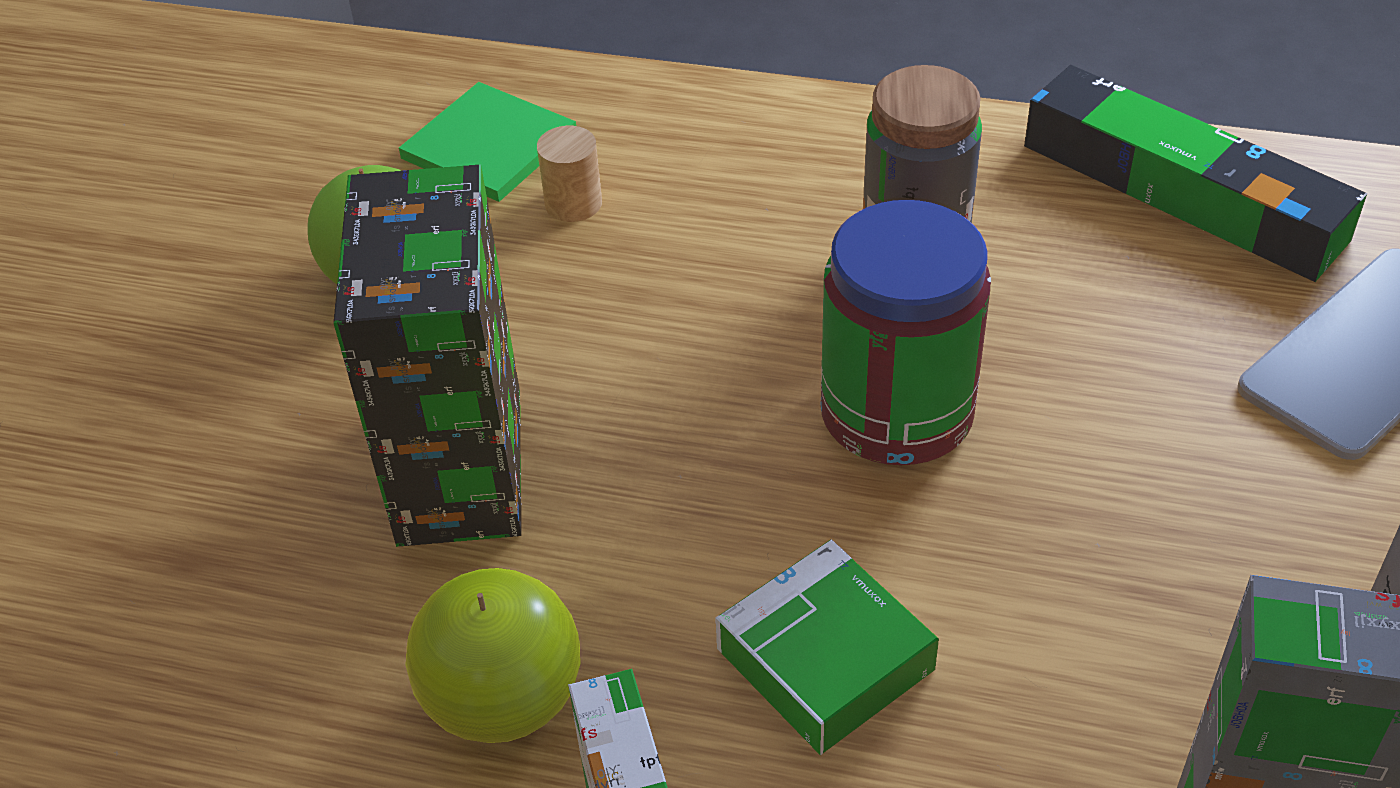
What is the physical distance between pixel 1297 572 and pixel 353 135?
63.6 cm

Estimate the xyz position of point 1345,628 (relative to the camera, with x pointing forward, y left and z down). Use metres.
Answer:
(0.590, -0.229, 0.083)

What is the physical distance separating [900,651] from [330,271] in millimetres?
399

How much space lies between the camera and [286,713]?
787mm

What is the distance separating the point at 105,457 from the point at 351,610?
0.596ft

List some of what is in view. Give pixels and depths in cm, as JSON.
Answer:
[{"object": "tile", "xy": [485, 137], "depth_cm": 106.1}, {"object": "jar", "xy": [903, 331], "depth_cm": 79.9}]

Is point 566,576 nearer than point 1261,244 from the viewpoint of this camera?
Yes

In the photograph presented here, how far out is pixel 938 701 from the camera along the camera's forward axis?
77.8cm

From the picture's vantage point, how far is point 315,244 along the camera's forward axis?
94.3cm

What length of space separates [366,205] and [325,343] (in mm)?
189

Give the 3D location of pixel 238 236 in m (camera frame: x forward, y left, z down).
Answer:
(1.019, 0.282, -0.096)

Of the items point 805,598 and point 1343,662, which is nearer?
point 1343,662

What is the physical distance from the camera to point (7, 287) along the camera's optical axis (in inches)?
39.19

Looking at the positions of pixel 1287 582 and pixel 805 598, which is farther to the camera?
pixel 805 598

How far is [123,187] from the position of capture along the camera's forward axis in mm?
1055

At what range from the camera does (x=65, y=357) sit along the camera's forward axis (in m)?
0.954

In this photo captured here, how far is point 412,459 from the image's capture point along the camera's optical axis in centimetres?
80.3

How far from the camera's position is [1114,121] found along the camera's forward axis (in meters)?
1.003
